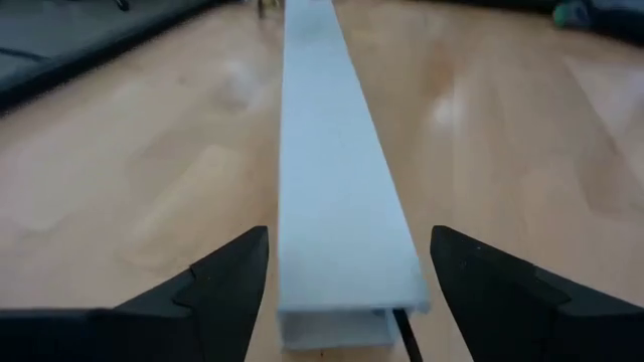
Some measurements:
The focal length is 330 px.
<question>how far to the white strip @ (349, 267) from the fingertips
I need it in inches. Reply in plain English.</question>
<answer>The separation between the fingertips and the white strip @ (349, 267) measures 0.4 in.</answer>
